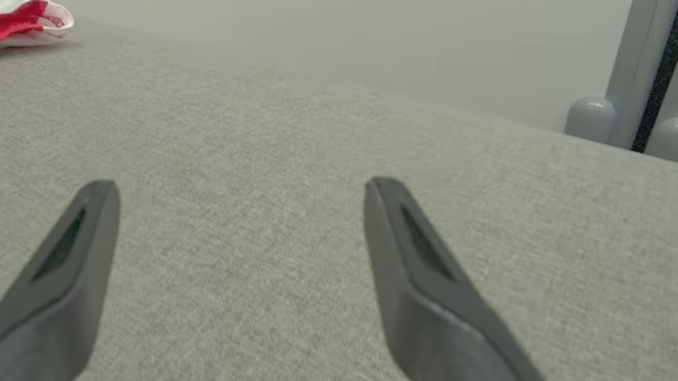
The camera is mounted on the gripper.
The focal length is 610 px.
From where the picture was taken, the surface at <571, 94> is about 0.617 m away.
Along the camera's viewing axis, the surface at <291, 88> is 0.334 m out.
The surface at <398, 255> has a depth from the camera of 0.090 m.
The depth at the surface at <266, 81> is 0.340 m.
The z-distance from the camera to the surface at <211, 19> is 0.774 m.
